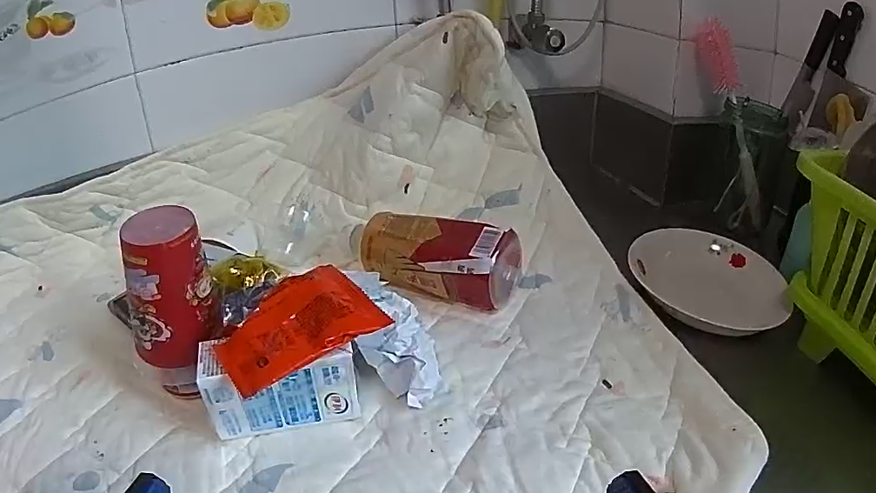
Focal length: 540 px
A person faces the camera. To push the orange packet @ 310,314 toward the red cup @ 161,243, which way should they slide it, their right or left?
right

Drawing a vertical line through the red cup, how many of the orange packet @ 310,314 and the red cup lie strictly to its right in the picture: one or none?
one

